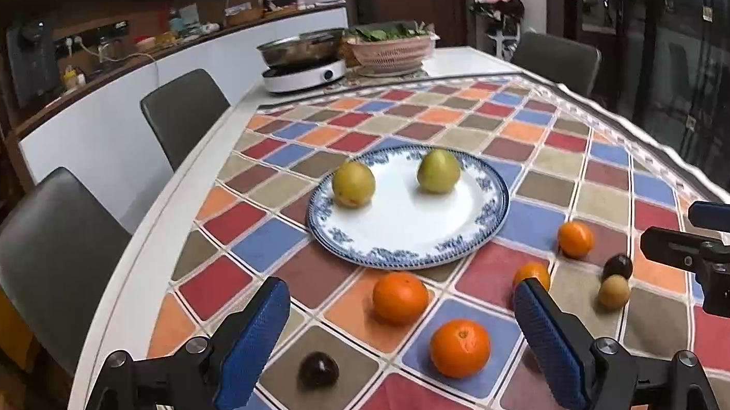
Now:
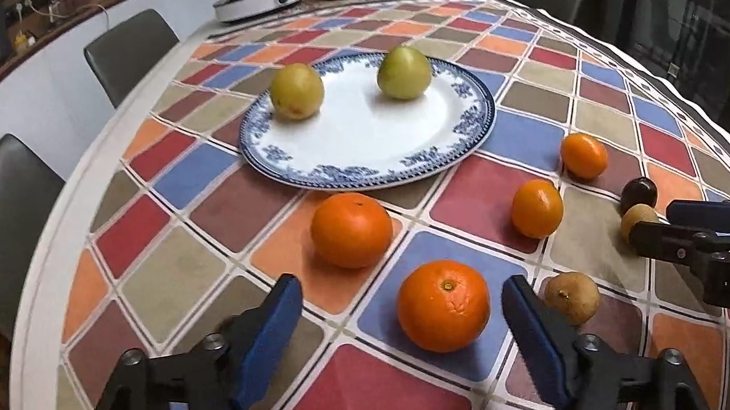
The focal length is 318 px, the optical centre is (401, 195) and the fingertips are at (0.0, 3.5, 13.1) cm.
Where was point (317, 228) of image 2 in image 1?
[376, 296]
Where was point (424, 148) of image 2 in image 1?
[453, 236]
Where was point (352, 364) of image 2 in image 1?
[398, 386]
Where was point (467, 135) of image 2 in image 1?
[485, 226]
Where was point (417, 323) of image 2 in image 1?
[442, 358]
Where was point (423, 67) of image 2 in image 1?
[453, 168]
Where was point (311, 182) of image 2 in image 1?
[369, 261]
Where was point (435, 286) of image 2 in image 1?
[454, 334]
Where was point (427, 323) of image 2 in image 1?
[448, 357]
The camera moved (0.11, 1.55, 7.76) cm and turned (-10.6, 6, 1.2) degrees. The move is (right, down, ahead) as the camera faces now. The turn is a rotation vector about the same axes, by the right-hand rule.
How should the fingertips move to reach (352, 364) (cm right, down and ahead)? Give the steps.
Match in image 1: (398, 386)
Lens distortion: too large to triangulate
Depth ≈ 12.7 cm
Right of the camera ≈ -2.2 cm
Down from the camera ≈ 7.6 cm
From the fingertips = (right, down, depth) - fingertips = (-2.2, 7.6, 12.7) - (0.0, 3.5, 13.1) = (-2.2, 4.1, -0.4) cm
Between the fingers? no
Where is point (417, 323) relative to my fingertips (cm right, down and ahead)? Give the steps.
Match in image 1: (442, 358)
Lens distortion: too large to triangulate
Depth ≈ 11.6 cm
Right of the camera ≈ 0.6 cm
Down from the camera ≈ 4.9 cm
From the fingertips = (right, down, depth) - fingertips = (0.6, 4.9, 11.6) - (0.0, 3.5, 13.1) = (0.6, 1.4, -1.5) cm
Between the fingers? maybe
